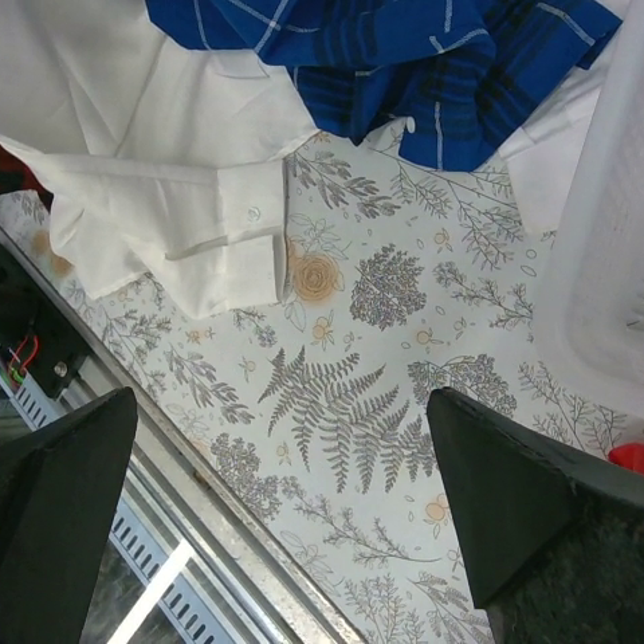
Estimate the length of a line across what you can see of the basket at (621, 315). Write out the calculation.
Real size ≈ 18.0 cm
Opposite edges: (621, 27), (621, 411)
Size in the image = 411 - 27 = 384 px
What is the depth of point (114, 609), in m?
0.484
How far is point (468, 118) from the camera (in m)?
0.335
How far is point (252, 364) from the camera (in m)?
0.441
